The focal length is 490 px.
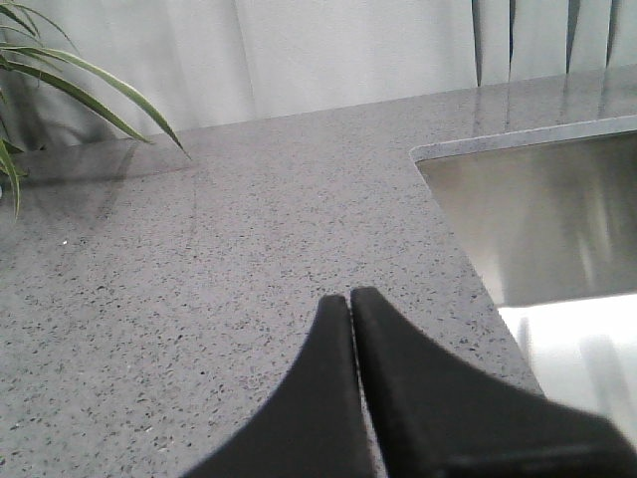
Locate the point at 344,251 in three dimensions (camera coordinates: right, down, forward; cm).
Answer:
(2.4, 2.2, 31.5)

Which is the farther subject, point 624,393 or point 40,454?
point 624,393

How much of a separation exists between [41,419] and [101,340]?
2.04 inches

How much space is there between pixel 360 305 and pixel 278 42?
519mm

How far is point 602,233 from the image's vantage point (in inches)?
19.76

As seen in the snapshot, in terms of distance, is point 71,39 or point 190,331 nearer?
point 190,331

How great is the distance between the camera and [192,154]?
1.728ft

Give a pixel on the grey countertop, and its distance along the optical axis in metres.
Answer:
(200, 258), 0.331 metres

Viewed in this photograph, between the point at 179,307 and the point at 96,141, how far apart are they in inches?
16.40

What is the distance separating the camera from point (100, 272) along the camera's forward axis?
0.332 meters

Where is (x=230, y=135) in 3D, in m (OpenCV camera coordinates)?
(-0.091, -0.095, 0.570)

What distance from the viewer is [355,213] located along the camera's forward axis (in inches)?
14.15

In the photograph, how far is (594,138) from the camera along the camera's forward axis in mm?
445

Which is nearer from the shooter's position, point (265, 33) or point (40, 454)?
point (40, 454)

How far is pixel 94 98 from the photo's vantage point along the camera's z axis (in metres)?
0.593

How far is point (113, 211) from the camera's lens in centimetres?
42.0

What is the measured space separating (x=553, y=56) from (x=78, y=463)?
2.055 ft

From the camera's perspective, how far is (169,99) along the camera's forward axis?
0.605 metres
